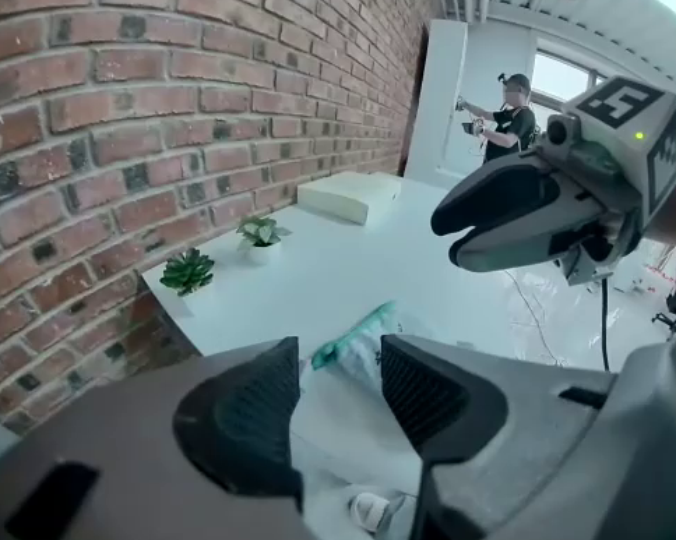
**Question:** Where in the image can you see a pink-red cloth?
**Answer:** no pink-red cloth in view

**Question:** How far does the spot at pixel (240, 53) lie from the point of view of this shot? Measure in cm.
**Answer:** 26.0

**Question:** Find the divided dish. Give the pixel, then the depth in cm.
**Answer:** not visible

